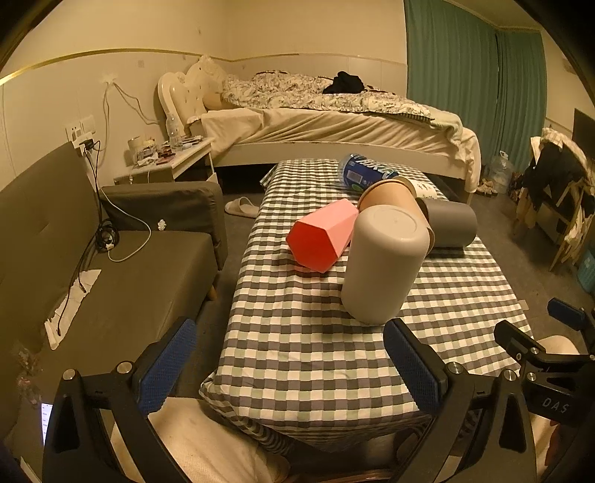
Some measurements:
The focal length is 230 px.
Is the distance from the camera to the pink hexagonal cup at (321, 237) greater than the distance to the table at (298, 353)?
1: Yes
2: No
1
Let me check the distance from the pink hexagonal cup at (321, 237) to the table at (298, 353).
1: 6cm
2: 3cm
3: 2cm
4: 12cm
4
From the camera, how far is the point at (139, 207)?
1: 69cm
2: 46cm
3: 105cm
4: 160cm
1
